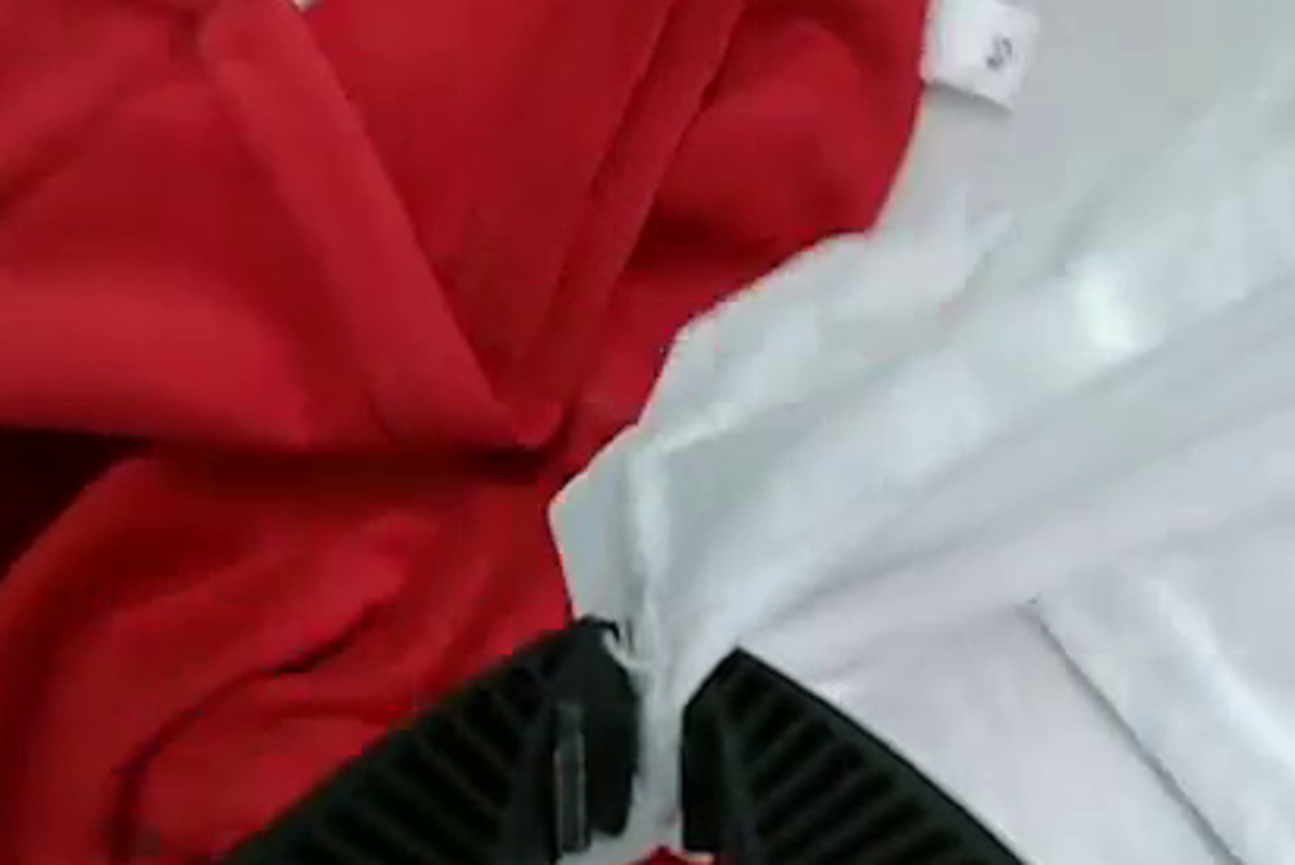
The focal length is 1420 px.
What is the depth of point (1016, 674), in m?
0.22
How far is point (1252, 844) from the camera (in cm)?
22.6
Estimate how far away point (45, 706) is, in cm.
24.8
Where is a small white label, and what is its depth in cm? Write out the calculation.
Position in the image: (975, 42)
Edge pixels: (930, 27), (1032, 58)
Apparent size = sqrt((1032 - 930)^2 + (58 - 27)^2) = 107 px
Real size: about 1.6 cm
Distance = focal length * real size / apparent size = 1420 * 1.6 / 107 = 21.2 cm
